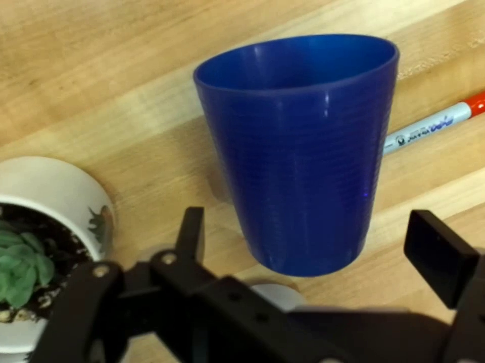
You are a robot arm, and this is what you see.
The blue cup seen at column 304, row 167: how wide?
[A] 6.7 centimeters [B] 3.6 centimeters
A
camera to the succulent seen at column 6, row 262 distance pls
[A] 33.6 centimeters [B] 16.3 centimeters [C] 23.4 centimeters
B
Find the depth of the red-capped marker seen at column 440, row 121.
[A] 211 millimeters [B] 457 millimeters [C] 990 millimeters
A
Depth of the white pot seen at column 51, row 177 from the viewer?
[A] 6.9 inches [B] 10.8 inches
A
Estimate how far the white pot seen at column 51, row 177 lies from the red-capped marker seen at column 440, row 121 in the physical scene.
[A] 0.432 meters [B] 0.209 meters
B
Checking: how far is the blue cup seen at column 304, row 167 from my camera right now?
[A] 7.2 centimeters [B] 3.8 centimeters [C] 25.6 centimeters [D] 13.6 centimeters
D
